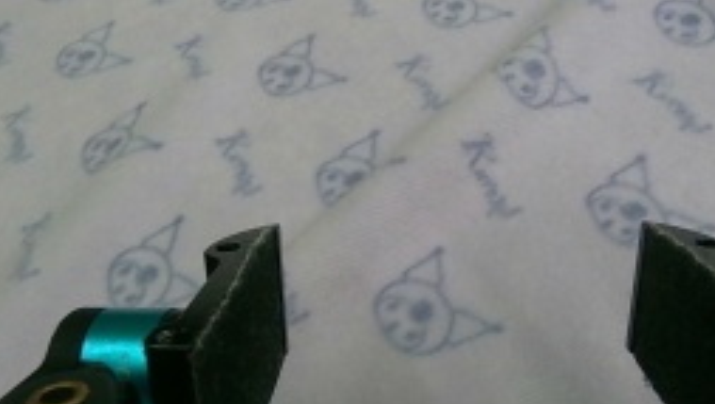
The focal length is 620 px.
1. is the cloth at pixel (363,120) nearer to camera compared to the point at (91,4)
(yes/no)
yes
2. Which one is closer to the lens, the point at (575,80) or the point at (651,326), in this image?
the point at (651,326)
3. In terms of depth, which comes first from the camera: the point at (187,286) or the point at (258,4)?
the point at (187,286)
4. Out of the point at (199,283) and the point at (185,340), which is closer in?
the point at (185,340)
